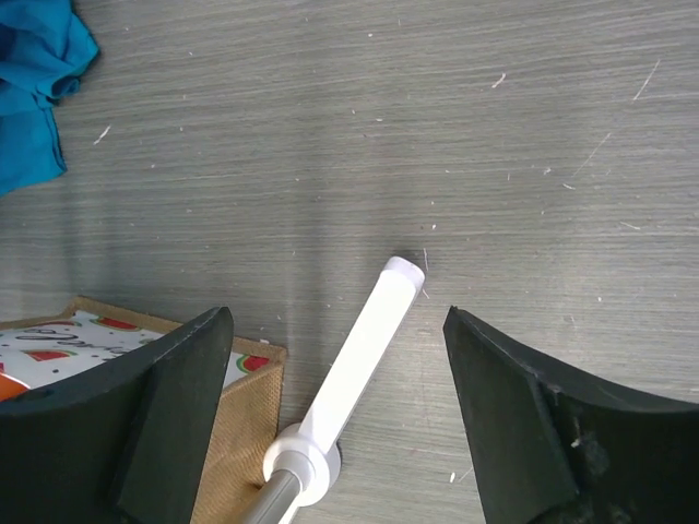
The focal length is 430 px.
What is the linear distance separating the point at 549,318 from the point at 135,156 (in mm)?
367

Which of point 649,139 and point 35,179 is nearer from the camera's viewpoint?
point 649,139

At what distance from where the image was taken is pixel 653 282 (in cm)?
28.4

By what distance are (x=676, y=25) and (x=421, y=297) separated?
0.786ft

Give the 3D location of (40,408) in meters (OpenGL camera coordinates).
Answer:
(-0.045, -0.021, -0.063)

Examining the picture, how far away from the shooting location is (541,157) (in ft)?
0.971

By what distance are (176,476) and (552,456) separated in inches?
3.34

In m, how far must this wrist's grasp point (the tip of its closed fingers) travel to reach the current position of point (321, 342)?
0.205

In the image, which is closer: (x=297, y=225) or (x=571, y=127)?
(x=571, y=127)

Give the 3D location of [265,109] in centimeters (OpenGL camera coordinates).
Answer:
(-6.3, 12.7, -34.6)

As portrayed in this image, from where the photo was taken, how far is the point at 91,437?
0.070m

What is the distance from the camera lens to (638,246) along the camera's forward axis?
285 mm

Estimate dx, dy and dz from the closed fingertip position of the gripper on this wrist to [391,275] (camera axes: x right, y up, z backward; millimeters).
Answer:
(36, 12, -155)

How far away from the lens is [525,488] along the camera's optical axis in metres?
0.085

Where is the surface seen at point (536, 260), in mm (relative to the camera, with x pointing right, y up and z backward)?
(137, 5, -302)

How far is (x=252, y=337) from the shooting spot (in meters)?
0.364

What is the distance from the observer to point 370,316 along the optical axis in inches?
12.40

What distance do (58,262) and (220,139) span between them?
0.209 m

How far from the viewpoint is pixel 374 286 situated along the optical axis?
1.096ft

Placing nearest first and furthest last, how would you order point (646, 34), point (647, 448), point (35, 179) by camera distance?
point (647, 448), point (646, 34), point (35, 179)

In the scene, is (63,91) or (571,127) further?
(63,91)

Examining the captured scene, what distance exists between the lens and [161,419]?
0.095 metres

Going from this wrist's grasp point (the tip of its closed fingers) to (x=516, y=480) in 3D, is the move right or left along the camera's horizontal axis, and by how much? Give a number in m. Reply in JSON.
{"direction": "right", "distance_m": 0.039}

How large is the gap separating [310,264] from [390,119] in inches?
5.02

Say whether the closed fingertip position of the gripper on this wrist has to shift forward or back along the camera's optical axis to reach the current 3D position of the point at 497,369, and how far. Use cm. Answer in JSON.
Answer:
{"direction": "back", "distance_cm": 4.9}

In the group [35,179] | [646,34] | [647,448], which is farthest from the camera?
[35,179]

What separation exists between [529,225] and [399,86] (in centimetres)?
13.9
